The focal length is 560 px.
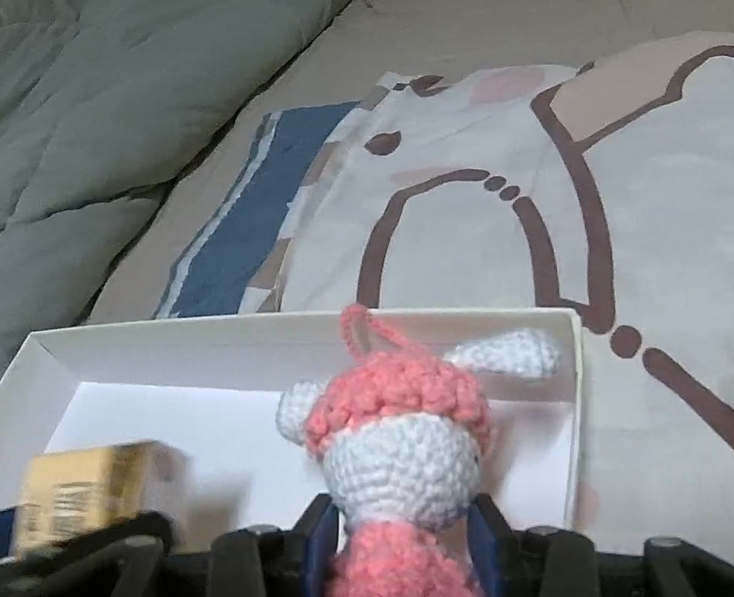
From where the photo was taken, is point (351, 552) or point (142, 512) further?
point (142, 512)

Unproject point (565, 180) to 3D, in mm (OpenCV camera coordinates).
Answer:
(101, -63, 274)

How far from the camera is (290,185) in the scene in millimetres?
380

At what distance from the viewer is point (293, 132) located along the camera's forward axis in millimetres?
441

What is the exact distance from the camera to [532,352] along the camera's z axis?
0.14m

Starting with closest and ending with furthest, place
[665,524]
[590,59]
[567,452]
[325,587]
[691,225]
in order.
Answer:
[325,587]
[665,524]
[567,452]
[691,225]
[590,59]

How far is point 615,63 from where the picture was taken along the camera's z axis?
32.5cm

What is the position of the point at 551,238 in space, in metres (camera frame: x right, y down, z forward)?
(0.085, -0.029, 0.250)

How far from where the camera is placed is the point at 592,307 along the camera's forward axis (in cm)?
21.3

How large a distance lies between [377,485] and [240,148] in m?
0.42

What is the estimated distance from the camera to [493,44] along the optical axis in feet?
1.43

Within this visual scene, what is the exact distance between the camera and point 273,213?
365 millimetres

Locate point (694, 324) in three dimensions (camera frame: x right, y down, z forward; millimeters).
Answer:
(124, 7, 188)

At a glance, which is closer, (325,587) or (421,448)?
(325,587)

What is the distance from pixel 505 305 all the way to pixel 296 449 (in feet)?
0.35

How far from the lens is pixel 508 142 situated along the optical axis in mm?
313

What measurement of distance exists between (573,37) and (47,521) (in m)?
0.46

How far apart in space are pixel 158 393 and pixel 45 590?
0.748 ft

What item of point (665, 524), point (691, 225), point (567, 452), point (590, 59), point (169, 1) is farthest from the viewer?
point (169, 1)

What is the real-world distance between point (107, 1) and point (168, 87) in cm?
31.6

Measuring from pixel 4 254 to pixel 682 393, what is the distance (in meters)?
0.43

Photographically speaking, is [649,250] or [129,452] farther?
[649,250]

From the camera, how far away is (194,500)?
0.23 meters
